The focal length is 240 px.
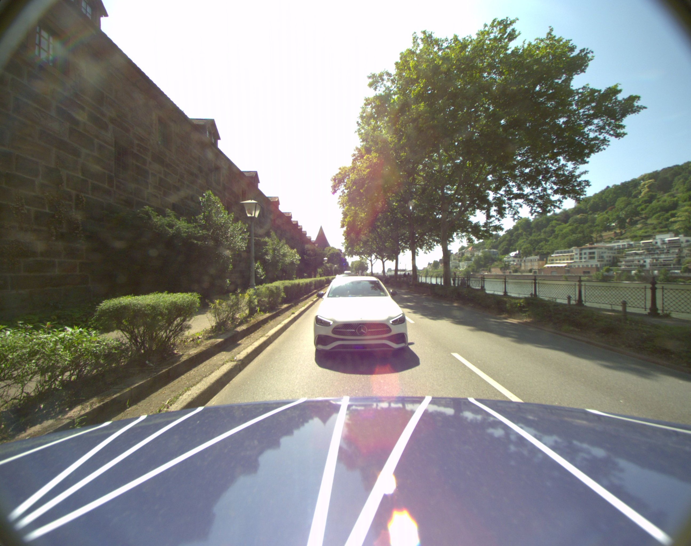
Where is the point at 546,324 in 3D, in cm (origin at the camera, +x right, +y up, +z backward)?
(596, -144, -724)

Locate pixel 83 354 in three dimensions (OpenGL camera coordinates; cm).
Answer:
(-260, -77, -240)

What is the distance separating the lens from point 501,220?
22.0 m

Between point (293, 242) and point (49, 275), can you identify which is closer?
point (49, 275)

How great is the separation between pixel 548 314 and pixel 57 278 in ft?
45.5

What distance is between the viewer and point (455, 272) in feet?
93.9

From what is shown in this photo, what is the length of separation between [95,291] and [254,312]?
4.94 metres

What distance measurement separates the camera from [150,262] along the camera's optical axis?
8.13 m

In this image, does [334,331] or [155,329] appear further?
[334,331]

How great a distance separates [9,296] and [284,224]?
87.9 feet

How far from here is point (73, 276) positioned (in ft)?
22.6

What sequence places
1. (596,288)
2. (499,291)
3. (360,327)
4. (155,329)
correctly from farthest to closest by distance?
(499,291) → (596,288) → (360,327) → (155,329)

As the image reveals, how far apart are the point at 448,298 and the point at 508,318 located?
573cm

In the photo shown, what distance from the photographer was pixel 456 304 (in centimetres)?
1297

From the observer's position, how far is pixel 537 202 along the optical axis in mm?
17763

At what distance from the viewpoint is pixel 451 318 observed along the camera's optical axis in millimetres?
8988

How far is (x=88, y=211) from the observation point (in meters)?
7.24

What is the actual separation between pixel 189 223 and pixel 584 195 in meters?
22.8

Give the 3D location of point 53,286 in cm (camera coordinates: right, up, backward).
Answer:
(-779, -28, -645)

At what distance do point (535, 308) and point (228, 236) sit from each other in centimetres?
1229

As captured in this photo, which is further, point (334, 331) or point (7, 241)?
point (7, 241)

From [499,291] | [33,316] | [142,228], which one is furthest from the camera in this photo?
[499,291]

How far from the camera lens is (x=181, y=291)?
9.06 m
